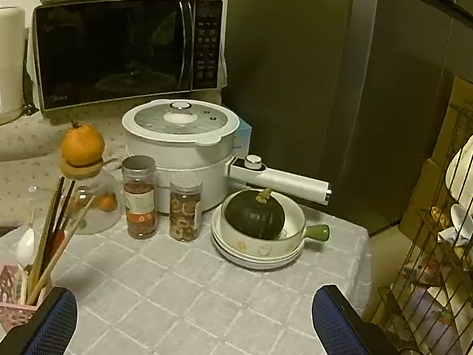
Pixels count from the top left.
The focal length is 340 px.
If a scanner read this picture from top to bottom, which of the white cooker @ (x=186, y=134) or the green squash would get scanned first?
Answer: the white cooker
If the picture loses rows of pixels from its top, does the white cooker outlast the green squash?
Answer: no
